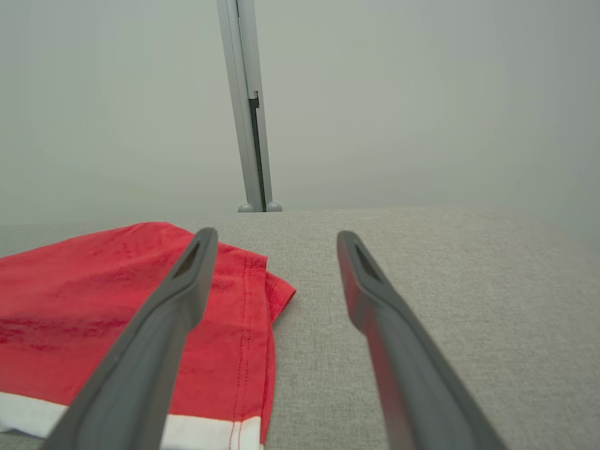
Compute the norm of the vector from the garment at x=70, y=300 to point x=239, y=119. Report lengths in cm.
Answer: 52.6 centimetres
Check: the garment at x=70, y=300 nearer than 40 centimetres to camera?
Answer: yes
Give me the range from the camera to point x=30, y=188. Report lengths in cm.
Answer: 74.9 centimetres
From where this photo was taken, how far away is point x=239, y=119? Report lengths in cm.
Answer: 64.7 centimetres
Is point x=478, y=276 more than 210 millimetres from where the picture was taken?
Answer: yes
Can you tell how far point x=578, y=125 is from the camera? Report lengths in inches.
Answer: 24.3 inches
